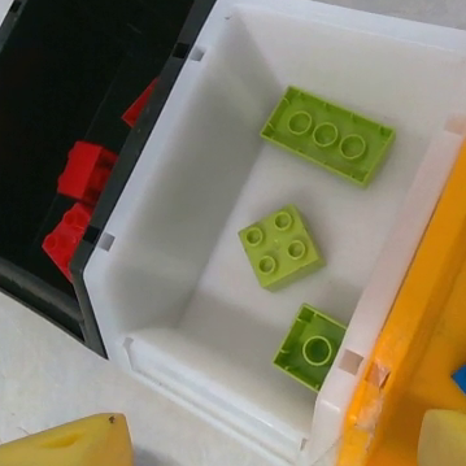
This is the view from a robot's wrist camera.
Question: Splitting the image down the middle, would the right piece hold more or less of the lime green lego at [321, 131] than the left piece? Return JSON.
Answer: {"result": "more"}

Question: If the lime green lego at [321, 131] were pushed sideways toward the image's middle, would it go right or left? Return JSON.
Answer: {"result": "left"}

